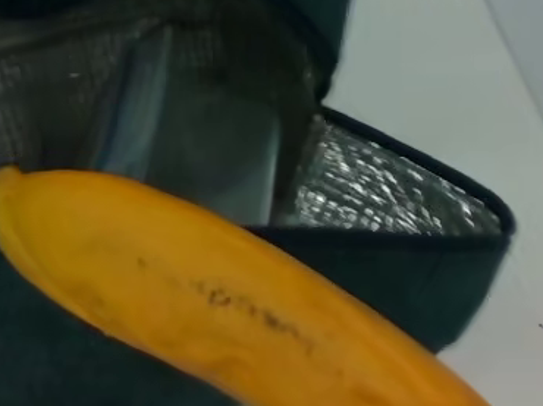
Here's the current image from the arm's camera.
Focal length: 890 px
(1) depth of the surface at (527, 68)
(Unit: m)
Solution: The surface at (527, 68) sits about 0.527 m away.
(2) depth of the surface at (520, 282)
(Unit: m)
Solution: The surface at (520, 282) sits about 0.469 m away.
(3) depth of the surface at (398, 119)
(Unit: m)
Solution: The surface at (398, 119) sits about 0.500 m away.
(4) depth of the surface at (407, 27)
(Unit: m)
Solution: The surface at (407, 27) sits about 0.533 m away.
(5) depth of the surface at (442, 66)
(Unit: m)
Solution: The surface at (442, 66) sits about 0.528 m away.
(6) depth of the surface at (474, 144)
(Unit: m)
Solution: The surface at (474, 144) sits about 0.511 m away.
